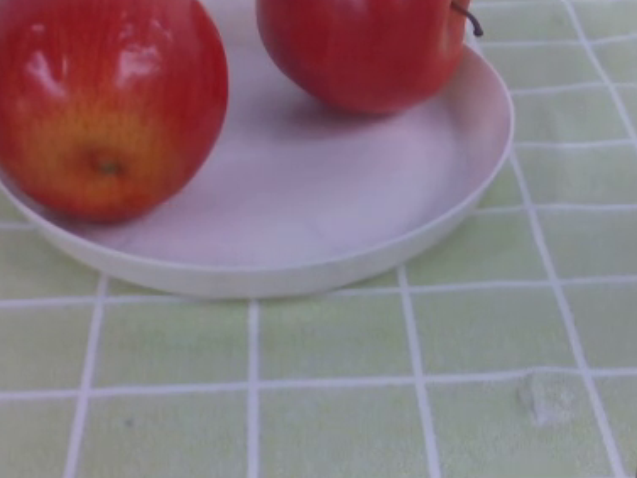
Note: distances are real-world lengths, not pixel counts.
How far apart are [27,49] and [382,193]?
0.130m

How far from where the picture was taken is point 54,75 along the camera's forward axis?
30.1cm

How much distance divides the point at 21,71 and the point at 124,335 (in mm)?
83

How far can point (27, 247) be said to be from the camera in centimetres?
34.8

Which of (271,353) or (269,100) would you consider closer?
(271,353)

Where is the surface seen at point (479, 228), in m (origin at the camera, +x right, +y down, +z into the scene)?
(0.056, -0.003, 0.354)

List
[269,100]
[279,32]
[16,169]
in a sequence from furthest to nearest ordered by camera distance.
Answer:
[269,100]
[279,32]
[16,169]

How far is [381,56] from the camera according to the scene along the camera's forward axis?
1.152 ft

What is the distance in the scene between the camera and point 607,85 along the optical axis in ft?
1.404

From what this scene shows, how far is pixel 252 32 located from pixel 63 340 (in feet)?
0.613

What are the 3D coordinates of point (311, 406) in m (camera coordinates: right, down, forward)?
(-0.002, 0.048, 0.291)

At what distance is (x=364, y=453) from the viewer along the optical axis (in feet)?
0.908

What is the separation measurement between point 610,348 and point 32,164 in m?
0.185

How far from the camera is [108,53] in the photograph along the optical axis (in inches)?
11.90

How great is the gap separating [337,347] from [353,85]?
0.102 metres

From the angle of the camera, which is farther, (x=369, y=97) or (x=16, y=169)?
(x=369, y=97)

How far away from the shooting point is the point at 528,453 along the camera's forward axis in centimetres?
27.6

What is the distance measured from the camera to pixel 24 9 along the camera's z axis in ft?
0.997

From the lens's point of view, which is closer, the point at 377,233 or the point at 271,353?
the point at 271,353

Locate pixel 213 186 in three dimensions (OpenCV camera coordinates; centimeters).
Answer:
(-3.8, -1.9, 37.0)

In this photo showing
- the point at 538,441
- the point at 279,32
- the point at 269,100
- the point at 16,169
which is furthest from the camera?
the point at 269,100

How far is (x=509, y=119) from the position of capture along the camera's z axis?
367 millimetres

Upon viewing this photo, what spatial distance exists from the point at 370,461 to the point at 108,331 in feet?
0.313
